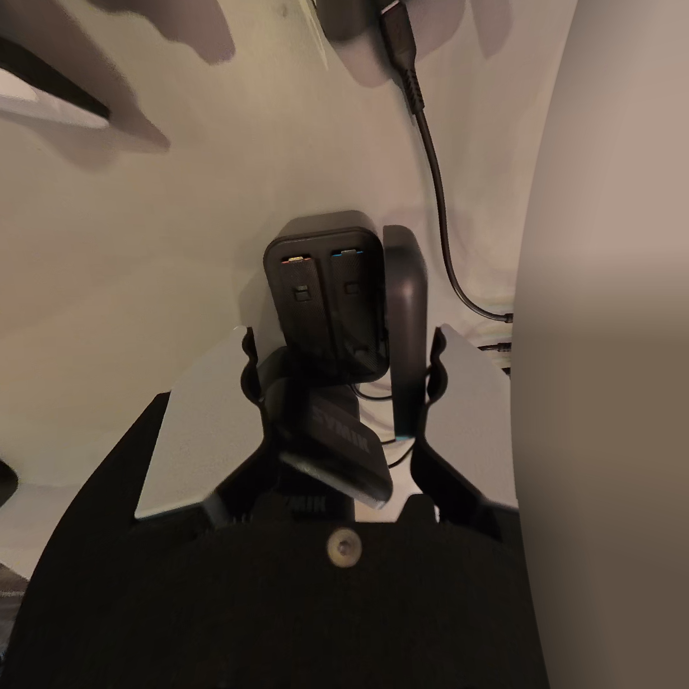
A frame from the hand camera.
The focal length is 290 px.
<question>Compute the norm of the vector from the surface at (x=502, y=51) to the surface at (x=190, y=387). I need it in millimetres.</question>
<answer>around 175 millimetres</answer>
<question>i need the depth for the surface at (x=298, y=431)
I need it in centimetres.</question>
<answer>around 12.5 centimetres</answer>
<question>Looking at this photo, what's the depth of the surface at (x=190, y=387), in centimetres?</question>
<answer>around 8.9 centimetres</answer>
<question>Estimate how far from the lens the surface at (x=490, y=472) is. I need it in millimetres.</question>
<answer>around 65 millimetres</answer>
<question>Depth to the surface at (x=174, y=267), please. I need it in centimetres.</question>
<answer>around 16.6 centimetres</answer>
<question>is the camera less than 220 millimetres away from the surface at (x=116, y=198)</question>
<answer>yes</answer>
